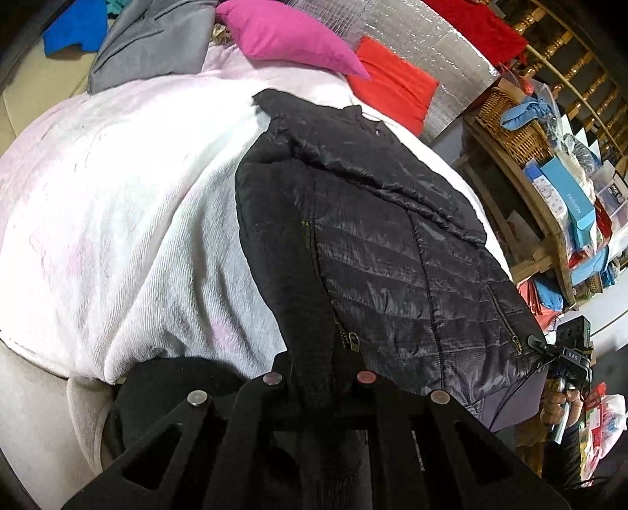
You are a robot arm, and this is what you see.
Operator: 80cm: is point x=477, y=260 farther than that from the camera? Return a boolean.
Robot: false
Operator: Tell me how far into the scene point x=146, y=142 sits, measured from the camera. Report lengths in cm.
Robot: 20.6cm
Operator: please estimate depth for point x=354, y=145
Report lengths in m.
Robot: 0.310m
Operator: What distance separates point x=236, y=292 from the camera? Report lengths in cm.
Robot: 18.6cm
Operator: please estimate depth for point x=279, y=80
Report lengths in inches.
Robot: 17.7in
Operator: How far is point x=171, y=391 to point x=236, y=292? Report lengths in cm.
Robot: 9.3cm
